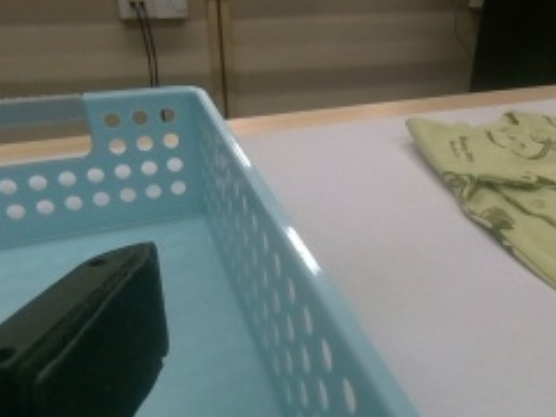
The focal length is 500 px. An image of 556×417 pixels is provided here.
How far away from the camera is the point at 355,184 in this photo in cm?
38.2

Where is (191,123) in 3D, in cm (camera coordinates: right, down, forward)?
(-5.1, -5.0, 31.3)

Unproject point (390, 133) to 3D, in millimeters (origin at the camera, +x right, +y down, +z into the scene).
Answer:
(106, -71, 467)

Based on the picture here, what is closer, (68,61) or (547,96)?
(547,96)

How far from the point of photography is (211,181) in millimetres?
288

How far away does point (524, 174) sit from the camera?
0.36 metres

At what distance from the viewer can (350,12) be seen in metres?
1.58

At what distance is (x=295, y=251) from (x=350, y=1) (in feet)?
5.12

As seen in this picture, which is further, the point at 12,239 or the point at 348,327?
the point at 12,239

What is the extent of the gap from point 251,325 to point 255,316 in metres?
0.02

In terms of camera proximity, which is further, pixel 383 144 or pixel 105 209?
pixel 383 144

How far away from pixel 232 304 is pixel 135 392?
0.574 feet

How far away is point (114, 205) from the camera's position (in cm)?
32.1

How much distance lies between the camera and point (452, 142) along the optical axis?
1.342 ft

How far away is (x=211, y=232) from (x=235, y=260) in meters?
0.07

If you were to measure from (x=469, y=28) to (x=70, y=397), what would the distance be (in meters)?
1.94

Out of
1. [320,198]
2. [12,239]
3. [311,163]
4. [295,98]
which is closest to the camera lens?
[12,239]

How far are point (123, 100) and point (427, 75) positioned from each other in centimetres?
165.7

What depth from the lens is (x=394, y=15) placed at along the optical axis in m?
1.63

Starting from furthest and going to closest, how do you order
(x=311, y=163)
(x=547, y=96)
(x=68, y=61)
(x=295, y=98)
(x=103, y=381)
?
(x=295, y=98) → (x=68, y=61) → (x=547, y=96) → (x=311, y=163) → (x=103, y=381)

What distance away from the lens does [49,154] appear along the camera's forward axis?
1.592 feet

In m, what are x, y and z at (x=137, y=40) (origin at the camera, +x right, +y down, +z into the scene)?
(-0.360, -0.440, 1.396)

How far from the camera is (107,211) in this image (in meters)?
0.32
